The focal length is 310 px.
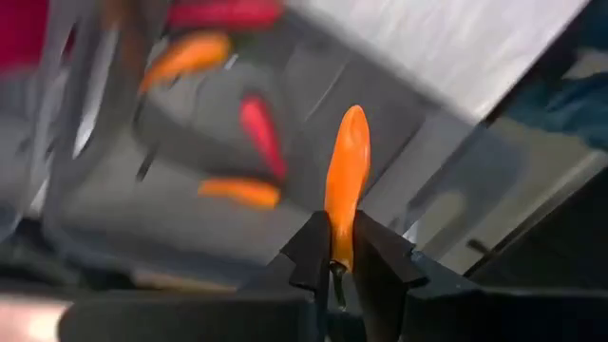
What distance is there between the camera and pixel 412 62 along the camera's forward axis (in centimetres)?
20.4

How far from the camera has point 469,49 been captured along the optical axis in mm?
206

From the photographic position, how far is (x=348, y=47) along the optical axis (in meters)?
0.19

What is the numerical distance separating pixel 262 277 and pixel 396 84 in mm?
184

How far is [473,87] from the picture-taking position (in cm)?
22.3

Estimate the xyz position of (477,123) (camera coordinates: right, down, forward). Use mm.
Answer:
(135, -40, 241)

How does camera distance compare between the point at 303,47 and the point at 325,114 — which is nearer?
the point at 303,47

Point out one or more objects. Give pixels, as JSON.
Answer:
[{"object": "thin orange chili", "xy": [346, 171]}]

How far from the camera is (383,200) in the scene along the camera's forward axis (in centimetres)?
26.5

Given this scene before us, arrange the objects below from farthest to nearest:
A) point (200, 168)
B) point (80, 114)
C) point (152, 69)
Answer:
point (200, 168)
point (152, 69)
point (80, 114)

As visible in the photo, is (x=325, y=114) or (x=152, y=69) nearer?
(x=152, y=69)

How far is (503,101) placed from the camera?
233mm

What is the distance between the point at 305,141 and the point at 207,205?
0.294ft

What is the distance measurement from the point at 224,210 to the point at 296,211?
0.06 m

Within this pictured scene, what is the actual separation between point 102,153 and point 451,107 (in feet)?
0.81

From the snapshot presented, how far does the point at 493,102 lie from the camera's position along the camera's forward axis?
0.23m

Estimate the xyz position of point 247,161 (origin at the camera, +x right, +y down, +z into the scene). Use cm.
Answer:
(-4.2, -0.9, 22.0)

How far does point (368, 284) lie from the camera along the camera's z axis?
81mm
